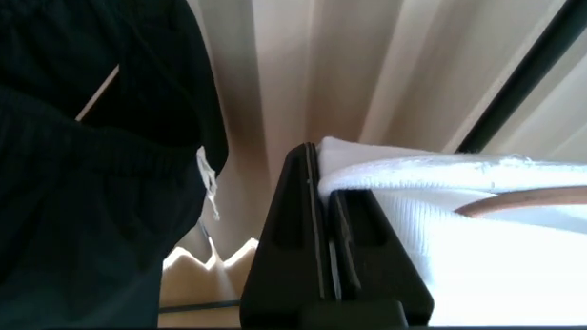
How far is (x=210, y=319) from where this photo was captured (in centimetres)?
105.8

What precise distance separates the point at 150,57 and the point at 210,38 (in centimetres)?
17.7

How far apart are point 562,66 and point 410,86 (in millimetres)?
273

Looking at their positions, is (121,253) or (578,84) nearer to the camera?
(121,253)

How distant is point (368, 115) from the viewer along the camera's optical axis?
611mm

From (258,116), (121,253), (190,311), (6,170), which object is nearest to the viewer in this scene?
(6,170)

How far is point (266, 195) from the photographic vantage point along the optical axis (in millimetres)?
845

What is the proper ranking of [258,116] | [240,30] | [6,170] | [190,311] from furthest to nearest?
[190,311] → [258,116] → [240,30] → [6,170]

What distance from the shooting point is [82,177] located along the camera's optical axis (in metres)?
0.23

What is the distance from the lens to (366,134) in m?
0.66

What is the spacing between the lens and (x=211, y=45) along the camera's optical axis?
1.507 ft

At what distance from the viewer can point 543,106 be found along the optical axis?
0.60 m

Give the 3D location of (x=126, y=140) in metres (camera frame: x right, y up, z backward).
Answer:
(-0.132, 0.019, -0.240)

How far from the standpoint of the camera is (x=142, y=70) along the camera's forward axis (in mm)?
299

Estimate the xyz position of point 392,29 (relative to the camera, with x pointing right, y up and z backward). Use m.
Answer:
(0.145, 0.200, -0.450)

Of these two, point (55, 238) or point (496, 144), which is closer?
point (55, 238)

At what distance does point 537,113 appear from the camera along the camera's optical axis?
61.8 centimetres

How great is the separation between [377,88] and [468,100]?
19.3 cm

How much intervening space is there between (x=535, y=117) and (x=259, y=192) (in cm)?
64.9

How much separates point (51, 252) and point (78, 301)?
0.137ft

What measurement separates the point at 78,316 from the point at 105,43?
242 mm

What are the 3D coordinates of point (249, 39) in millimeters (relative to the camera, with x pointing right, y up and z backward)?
(-65, 184, -451)

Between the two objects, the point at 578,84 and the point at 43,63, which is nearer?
the point at 43,63
